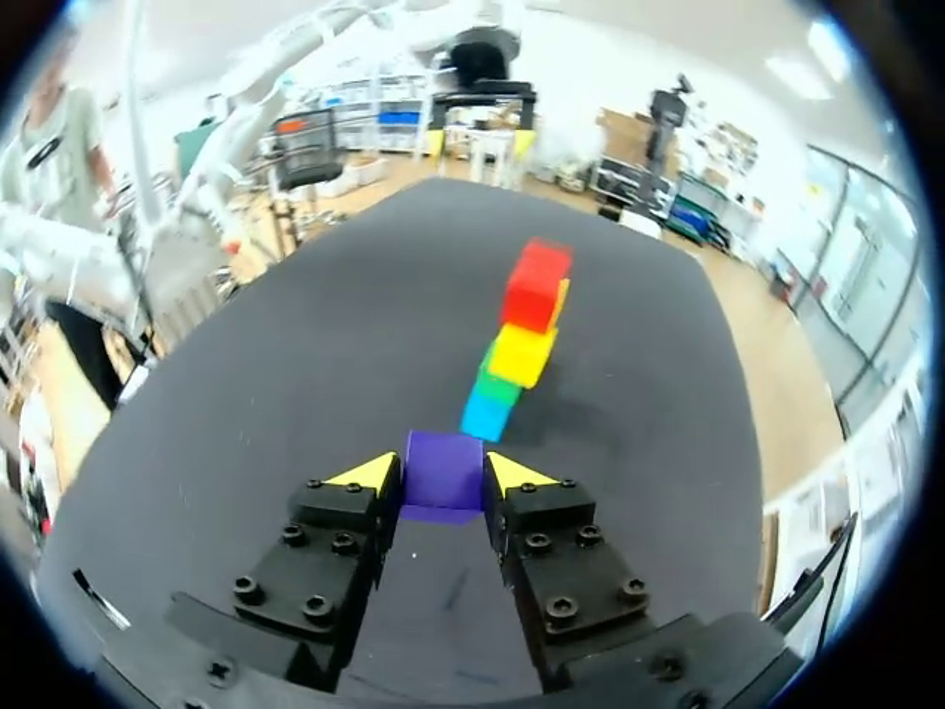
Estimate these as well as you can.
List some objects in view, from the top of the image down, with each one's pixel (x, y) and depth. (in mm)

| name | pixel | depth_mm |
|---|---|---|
| white storage shelf | [359, 101] | 3561 |
| cardboard box | [626, 136] | 2603 |
| yellow block | [434, 138] | 309 |
| black chair | [306, 151] | 1673 |
| red block | [532, 288] | 171 |
| yellow block | [520, 356] | 184 |
| green block | [496, 389] | 207 |
| blue block | [483, 417] | 220 |

